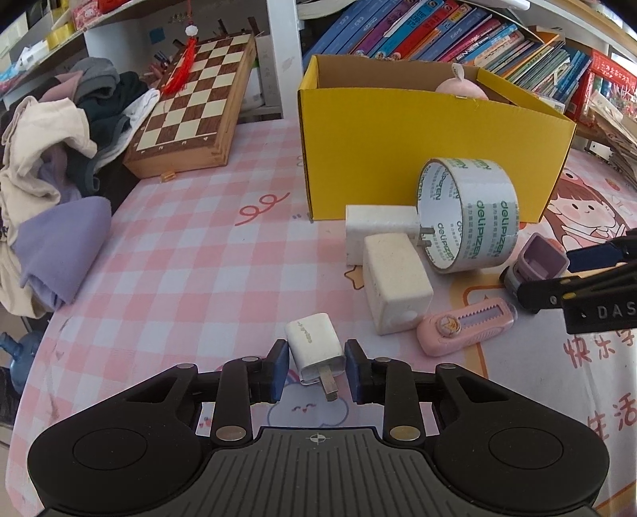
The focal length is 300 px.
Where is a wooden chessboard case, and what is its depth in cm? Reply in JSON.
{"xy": [188, 107], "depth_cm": 32.9}
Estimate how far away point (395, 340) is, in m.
0.181
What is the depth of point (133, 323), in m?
0.200
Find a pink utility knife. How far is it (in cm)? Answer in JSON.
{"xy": [466, 325], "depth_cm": 16.7}
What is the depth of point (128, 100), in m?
0.363
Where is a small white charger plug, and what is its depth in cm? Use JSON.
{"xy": [316, 350], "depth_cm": 14.0}
